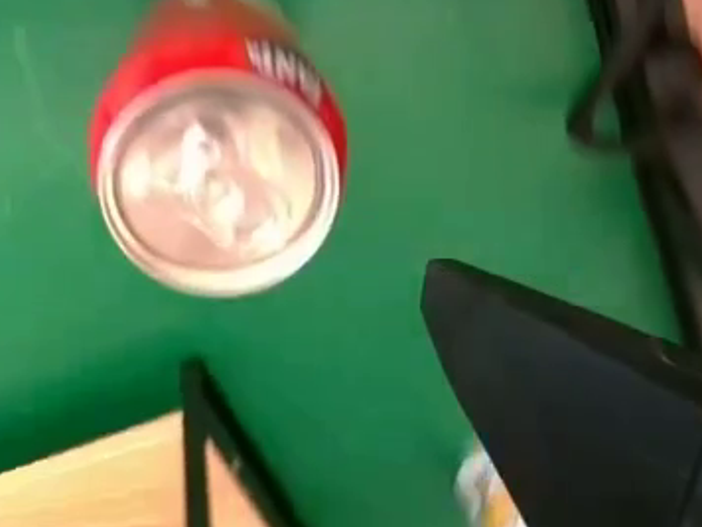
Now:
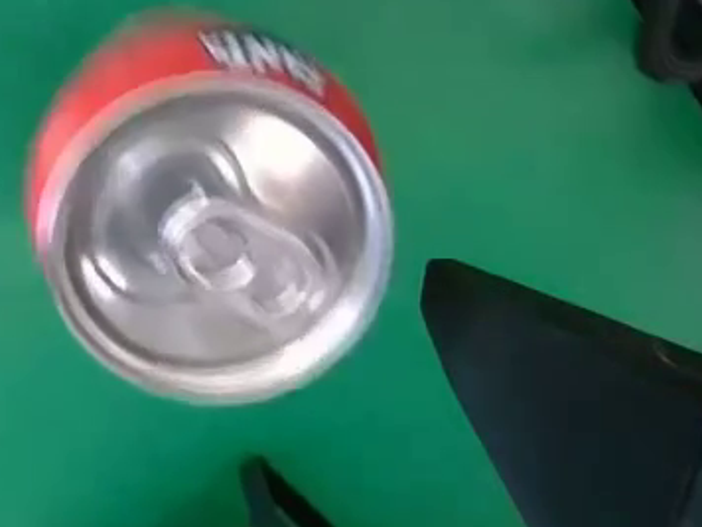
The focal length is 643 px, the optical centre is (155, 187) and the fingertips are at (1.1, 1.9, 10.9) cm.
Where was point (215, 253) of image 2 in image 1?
[212, 189]
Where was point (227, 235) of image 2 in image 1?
[222, 179]
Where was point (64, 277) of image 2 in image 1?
[109, 176]
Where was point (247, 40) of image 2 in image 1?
[277, 52]
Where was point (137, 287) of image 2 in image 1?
[154, 199]
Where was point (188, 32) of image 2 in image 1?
[236, 33]
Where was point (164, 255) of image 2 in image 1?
[179, 185]
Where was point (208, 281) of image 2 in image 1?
[202, 207]
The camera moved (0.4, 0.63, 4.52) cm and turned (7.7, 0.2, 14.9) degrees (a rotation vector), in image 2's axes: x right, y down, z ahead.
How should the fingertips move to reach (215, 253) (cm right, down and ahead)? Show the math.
In image 1: (212, 189)
Lens distortion: small
Without the rotation = (212, 189) rotated by (-7.7, -0.2, -14.9) degrees = (220, 260)
Shift in y = 260 - 253 = 7 px, too small to triangulate
Depth by eye: about 10.5 cm
Right of the camera = (x - centre x) * depth / focal length = (215 - 155) * 10.5 / 643 = 1.0 cm
Down from the camera = (y - centre y) * depth / focal length = (253 - 187) * 10.5 / 643 = 1.1 cm
From the fingertips = (right, down, depth) - fingertips = (1.0, 1.1, 10.5) - (1.1, 1.9, 10.9) = (-0.1, -0.8, -0.4) cm
Would the fingertips close on that exact spot? yes
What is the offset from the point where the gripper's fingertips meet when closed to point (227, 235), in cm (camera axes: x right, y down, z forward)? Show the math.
In image 1: (222, 179)
Lens distortion: small
Without the rotation = (222, 179) rotated by (-7.7, -0.2, -14.9) degrees = (227, 248)
Shift in y = 248 - 235 = 13 px
Pixels from centre = 248 - 187 = 61 px
Depth = (focal length * move down - pixels from centre * move ahead) / shift = (643 * 0.63 - 61 * 4.52) / 13 = (405.09 - 275.72) / 13 = 129.37 / 13 = 10.0 cm
Right of the camera = (x - centre x) * depth / focal length = (227 - 155) * 10.0 / 643 = 1.1 cm
Down from the camera = (y - centre y) * depth / focal length = (235 - 187) * 10.0 / 643 = 0.7 cm
From the fingertips = (right, down, depth) - fingertips = (1.1, 0.7, 10.0) - (1.1, 1.9, 10.9) = (0.0, -1.2, -0.9) cm
Would the fingertips close on that exact spot? maybe
